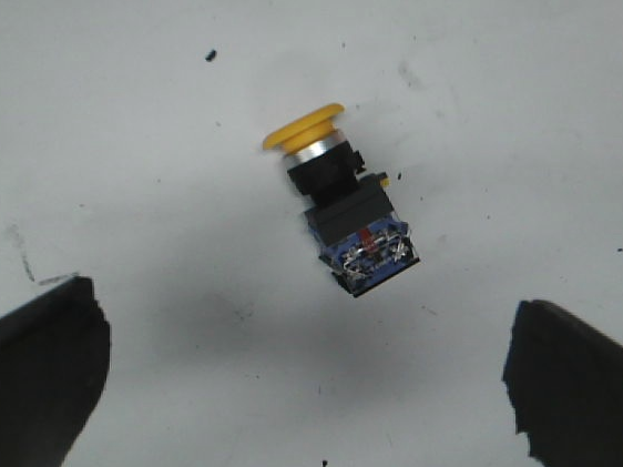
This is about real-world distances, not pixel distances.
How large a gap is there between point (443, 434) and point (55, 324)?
21.7 centimetres

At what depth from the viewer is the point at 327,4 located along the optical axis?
0.246 m

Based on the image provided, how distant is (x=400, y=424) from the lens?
25.5 centimetres

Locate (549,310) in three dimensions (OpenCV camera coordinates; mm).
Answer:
(38, 12, 88)

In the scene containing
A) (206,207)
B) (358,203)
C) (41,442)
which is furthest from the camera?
(206,207)

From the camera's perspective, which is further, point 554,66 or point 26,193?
point 554,66

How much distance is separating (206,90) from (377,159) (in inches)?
3.28

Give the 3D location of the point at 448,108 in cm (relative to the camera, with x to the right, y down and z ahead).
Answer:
(6.4, -5.9, 25.3)

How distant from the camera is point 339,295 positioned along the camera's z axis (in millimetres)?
250

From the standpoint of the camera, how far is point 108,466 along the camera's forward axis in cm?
24.2

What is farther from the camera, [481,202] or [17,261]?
[481,202]

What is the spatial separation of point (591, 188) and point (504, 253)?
0.176 feet

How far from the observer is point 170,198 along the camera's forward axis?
24.0 cm

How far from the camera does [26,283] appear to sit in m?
0.235

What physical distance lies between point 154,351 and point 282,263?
66 mm

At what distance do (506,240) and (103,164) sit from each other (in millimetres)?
186

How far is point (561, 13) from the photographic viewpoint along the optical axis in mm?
257

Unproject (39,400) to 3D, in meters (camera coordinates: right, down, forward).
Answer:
(-0.038, 0.023, 0.079)

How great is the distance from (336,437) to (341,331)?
4.8cm

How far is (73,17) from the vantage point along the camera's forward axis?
234 millimetres

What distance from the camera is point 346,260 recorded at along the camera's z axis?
22.2cm

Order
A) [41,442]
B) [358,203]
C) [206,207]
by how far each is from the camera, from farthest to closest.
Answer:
[206,207] > [358,203] > [41,442]

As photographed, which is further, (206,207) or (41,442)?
(206,207)
